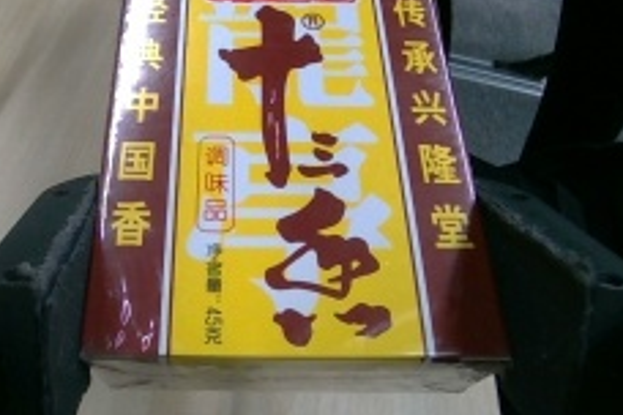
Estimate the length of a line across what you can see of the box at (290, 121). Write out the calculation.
True size ≈ 5.1 cm
Opposite edges: (110, 121), (457, 121)
Apparent size = 457 − 110 = 347 px
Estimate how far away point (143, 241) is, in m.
0.077
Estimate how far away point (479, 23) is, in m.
1.312
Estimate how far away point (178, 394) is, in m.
0.172
